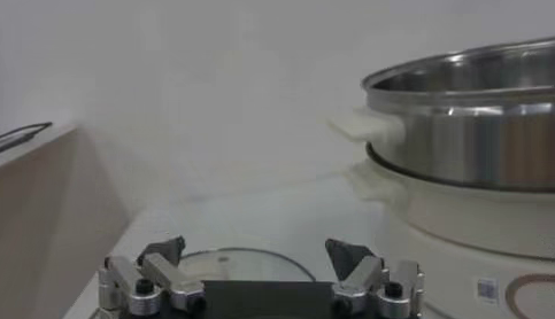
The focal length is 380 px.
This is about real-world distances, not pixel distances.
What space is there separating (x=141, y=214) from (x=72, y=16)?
394mm

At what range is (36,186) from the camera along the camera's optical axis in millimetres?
747

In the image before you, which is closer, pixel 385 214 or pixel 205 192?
pixel 385 214

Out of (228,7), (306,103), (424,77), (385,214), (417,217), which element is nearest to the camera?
(417,217)

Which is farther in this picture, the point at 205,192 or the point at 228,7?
the point at 205,192

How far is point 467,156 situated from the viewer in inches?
11.78

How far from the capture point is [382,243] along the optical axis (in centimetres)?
51.3

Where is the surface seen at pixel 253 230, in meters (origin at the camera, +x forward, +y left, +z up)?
(0.607, 0.040, -0.113)

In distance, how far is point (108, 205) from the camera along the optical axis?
76.5 cm

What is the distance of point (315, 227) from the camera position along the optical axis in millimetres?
580

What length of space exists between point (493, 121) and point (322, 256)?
0.964 ft

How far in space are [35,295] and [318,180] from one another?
0.70m

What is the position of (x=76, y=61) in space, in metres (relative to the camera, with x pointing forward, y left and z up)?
(0.676, 0.379, 0.185)

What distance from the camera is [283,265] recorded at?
1.633 ft

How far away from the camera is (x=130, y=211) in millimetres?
770

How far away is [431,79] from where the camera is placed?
1.601 feet

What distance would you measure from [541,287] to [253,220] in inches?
16.08

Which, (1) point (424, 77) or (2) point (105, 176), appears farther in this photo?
(2) point (105, 176)

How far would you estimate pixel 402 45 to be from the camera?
0.69 meters

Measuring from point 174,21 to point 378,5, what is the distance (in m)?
0.36

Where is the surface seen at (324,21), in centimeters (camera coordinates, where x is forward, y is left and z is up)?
(67.0, -8.1, 24.3)

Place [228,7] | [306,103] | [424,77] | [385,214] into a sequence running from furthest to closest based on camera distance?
[306,103] → [228,7] → [424,77] → [385,214]

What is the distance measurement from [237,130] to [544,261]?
522 mm
